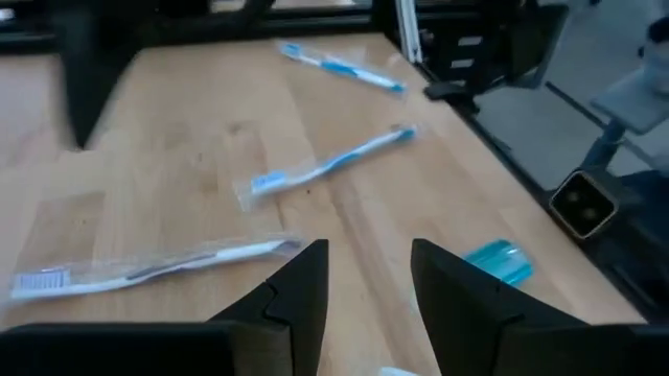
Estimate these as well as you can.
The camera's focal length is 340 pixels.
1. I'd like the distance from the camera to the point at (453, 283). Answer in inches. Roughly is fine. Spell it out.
Three inches.
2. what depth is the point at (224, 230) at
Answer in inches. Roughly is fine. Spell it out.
Eleven inches.
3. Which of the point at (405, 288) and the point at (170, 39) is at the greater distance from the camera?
The point at (170, 39).
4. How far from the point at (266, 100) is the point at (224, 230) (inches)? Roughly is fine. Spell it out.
Seven inches.
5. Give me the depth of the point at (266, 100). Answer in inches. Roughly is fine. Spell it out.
Sixteen inches.
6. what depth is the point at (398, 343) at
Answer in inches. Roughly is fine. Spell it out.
Eight inches.
